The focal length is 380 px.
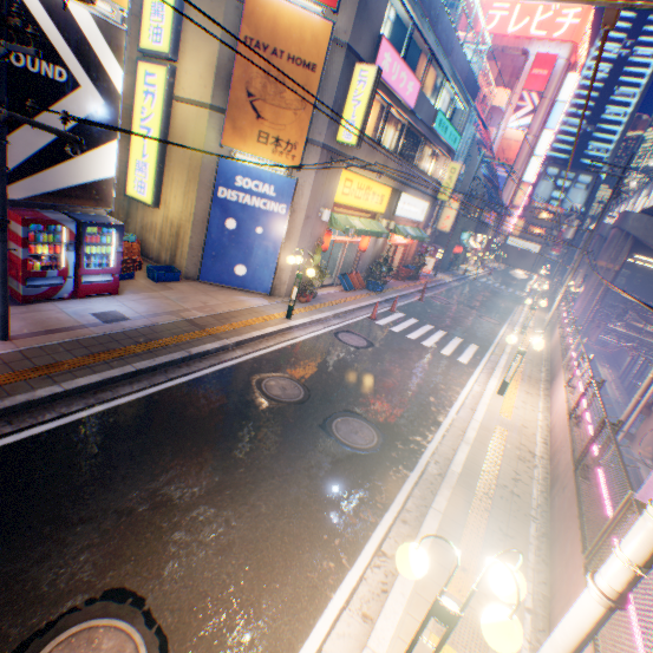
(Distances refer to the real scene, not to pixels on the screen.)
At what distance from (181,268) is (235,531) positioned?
35.2 feet

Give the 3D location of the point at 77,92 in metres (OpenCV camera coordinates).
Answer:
(-5.76, -5.41, 8.87)

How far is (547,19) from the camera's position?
47.6 m

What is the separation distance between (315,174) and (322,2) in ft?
15.7

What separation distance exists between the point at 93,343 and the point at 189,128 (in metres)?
8.12

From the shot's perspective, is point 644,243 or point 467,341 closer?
point 467,341

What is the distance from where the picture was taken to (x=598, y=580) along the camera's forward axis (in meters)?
2.87

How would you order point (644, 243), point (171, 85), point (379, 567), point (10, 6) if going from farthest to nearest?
point (644, 243) → point (171, 85) → point (10, 6) → point (379, 567)

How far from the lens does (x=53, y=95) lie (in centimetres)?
853

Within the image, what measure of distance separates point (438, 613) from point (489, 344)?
653 inches

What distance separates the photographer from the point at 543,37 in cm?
4811

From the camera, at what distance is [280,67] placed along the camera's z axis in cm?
1184

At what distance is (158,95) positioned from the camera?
1265 centimetres

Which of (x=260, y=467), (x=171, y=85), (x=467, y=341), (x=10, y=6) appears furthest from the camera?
(x=467, y=341)

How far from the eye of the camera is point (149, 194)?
1370cm

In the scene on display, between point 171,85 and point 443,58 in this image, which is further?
point 443,58

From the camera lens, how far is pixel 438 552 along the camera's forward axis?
575 centimetres

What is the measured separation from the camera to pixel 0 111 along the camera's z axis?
20.1ft

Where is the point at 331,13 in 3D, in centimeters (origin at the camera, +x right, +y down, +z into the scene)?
(15, -968, 1174)

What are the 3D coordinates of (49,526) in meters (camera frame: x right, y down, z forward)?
(-3.47, 2.50, 4.77)

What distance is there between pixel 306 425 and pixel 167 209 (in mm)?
10071

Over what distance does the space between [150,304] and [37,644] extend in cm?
865

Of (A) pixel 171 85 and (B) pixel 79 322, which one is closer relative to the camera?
(B) pixel 79 322
